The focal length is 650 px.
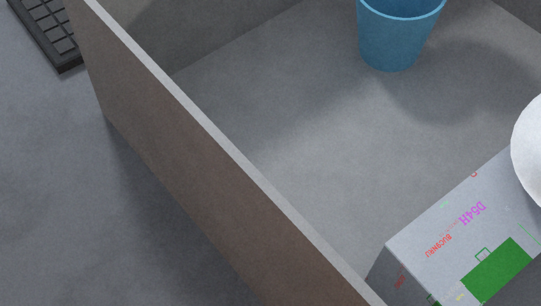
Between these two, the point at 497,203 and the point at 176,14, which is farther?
the point at 176,14

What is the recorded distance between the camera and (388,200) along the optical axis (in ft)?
1.77

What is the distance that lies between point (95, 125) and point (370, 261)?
0.28 m

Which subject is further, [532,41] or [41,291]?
[532,41]

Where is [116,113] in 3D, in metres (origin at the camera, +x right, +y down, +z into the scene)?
(-0.132, -0.034, 0.551)

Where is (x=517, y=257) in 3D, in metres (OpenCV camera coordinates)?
(0.164, 0.070, 0.429)

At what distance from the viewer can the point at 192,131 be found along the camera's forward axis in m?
0.40

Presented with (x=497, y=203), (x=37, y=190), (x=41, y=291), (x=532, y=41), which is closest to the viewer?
(x=497, y=203)

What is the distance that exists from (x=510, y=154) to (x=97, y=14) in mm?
306

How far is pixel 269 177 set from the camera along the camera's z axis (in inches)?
21.81

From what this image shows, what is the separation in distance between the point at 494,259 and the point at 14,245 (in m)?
0.37

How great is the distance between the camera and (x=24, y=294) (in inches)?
19.59

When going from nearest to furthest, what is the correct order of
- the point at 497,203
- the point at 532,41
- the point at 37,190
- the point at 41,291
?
the point at 497,203, the point at 41,291, the point at 37,190, the point at 532,41

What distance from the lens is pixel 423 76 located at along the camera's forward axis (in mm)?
619

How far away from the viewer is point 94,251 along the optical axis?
51.8 centimetres

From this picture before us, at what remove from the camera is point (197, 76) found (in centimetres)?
62.0

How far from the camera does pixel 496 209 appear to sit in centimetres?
44.6

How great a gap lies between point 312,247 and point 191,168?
0.469ft

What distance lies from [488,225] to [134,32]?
0.33m

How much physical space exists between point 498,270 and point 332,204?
0.507 ft

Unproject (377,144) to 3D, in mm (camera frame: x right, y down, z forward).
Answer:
(95, -8, 573)

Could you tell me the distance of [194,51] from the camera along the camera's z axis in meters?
0.62

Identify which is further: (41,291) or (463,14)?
(463,14)
